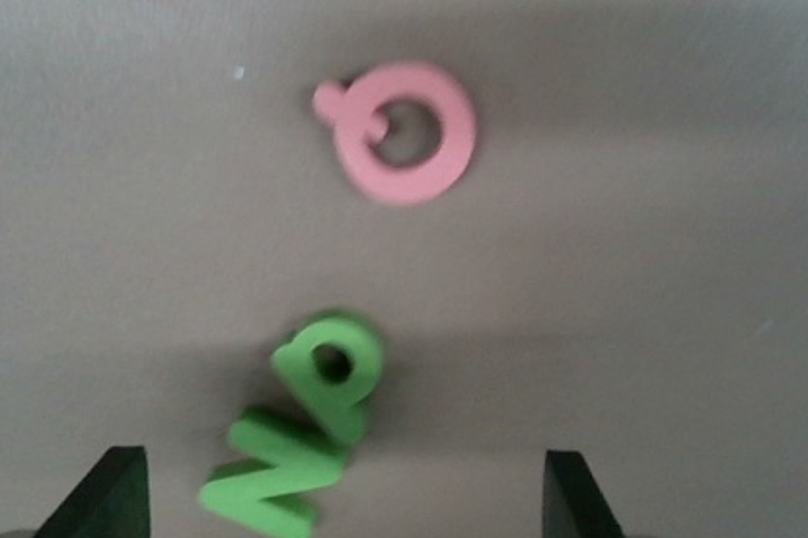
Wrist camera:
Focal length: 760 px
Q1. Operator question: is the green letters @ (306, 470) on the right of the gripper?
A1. No.

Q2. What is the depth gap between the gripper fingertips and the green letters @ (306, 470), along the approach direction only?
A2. The green letters @ (306, 470) is 34 mm ahead.

